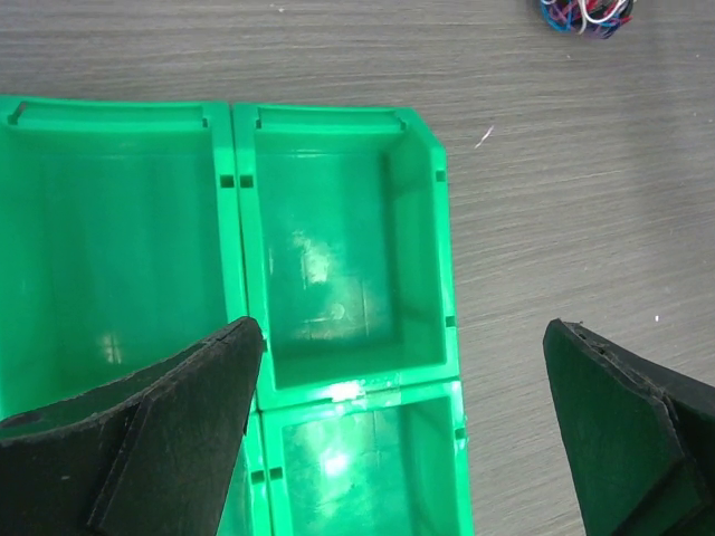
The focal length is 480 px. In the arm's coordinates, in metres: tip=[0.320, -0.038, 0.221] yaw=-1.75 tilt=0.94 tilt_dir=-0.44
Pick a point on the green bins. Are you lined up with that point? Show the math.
Green bins: pixel (337, 268)
Where the gripper would land if lowered straight down: (314, 301)
Error right in the image ≈ 0.016 m
Error up in the image ≈ 0.023 m
Image right, in the arm's axes = (cos(yaw), sin(yaw)) = (cos(-1.75), sin(-1.75)) = (-0.178, -0.984)
Image up, in the arm's axes = (-sin(yaw), cos(yaw)) = (0.984, -0.178)
Move = error right × image right + error up × image up = 0.016 × (-0.178, -0.984) + 0.023 × (0.984, -0.178) = (0.020, -0.020) m
Target = tip + move = (0.320, -0.038) + (0.020, -0.020) = (0.340, -0.058) m
Distance to move = √(0.020² + (-0.020)²) = 0.028 m
Lined up (within 0.02 m)? 0.028 ≥ 0.02, so no
